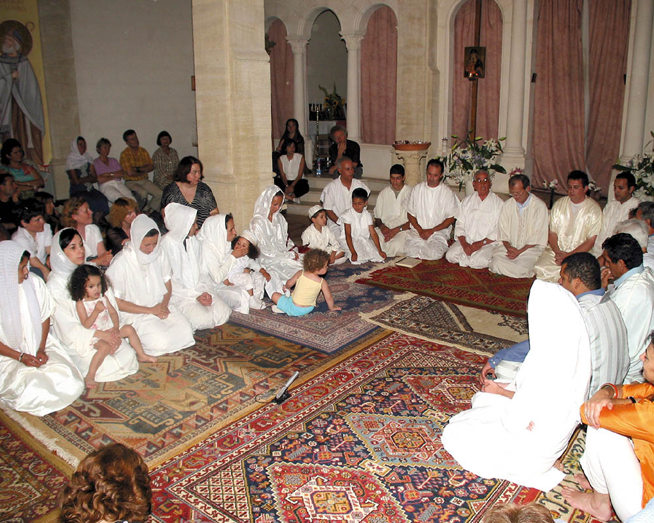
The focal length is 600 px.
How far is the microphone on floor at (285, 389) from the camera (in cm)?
441.0
